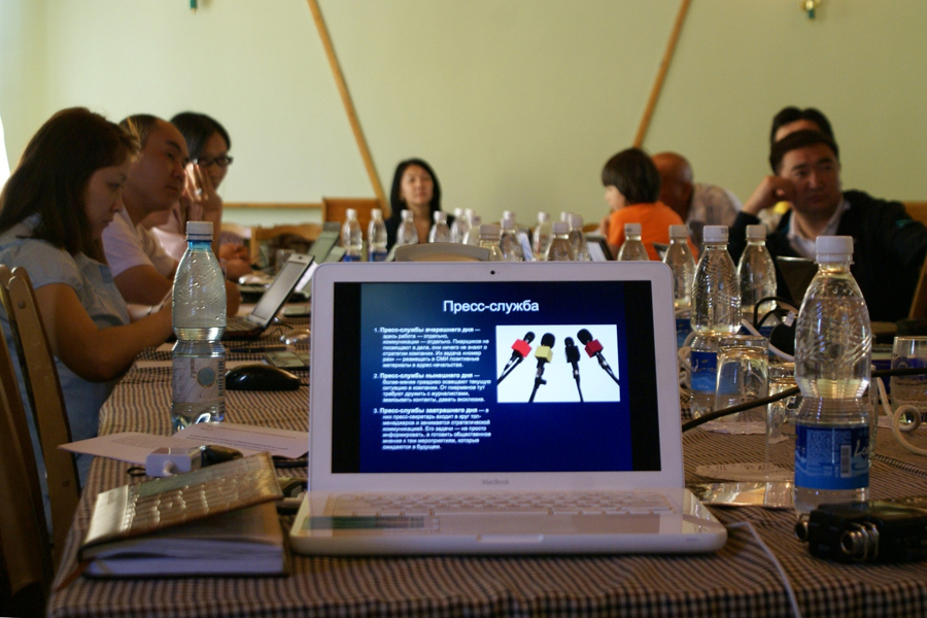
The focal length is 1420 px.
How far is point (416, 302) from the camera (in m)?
1.243
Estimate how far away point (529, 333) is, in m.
1.239
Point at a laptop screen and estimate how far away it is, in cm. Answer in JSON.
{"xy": [492, 376], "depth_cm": 122.7}
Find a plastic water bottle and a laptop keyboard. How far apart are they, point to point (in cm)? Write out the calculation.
Plastic water bottle: at (832, 382), depth ≈ 133.9 cm
Laptop keyboard: at (499, 503), depth ≈ 116.3 cm
Gap across the image ≈ 33.2 cm
Depth gap = 133.9 - 116.3 = 17.6 cm
Straight-line distance = √(gap across the image² + depth gap²) = √(33.2² + 17.6²) = 37.6 cm
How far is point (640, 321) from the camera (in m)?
1.241
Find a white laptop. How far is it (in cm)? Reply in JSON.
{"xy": [485, 428], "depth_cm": 121.6}
